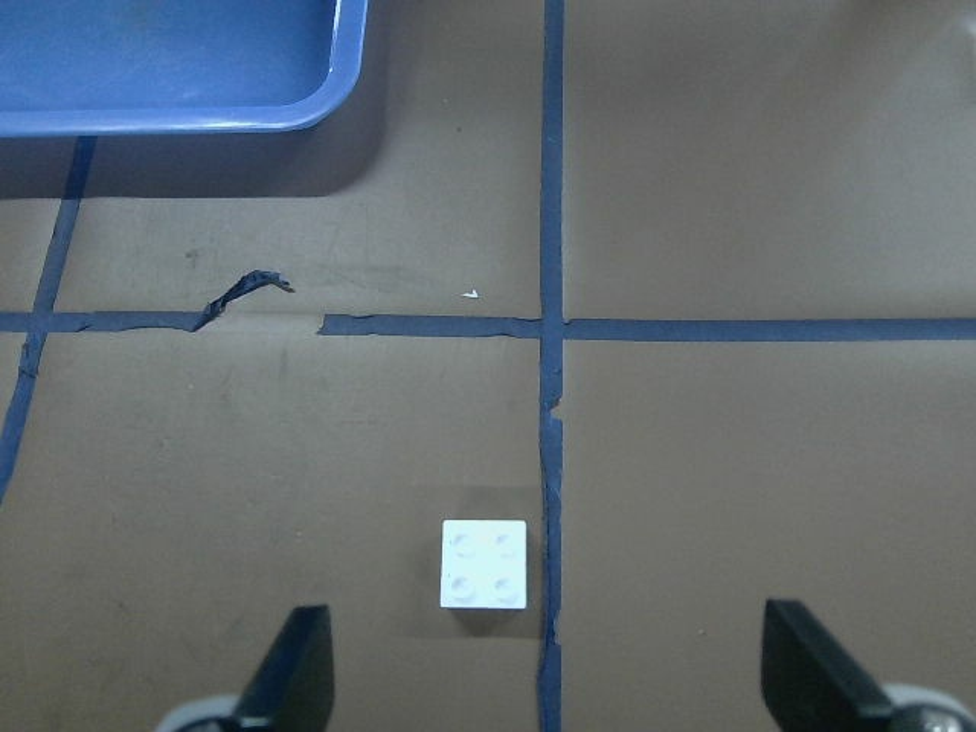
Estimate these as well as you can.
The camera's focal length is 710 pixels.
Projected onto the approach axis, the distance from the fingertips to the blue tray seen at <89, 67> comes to 239 millimetres.
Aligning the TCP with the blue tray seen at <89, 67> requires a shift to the left.
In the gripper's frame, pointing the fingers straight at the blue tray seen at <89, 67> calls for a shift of 228 millimetres to the left and 192 millimetres up.
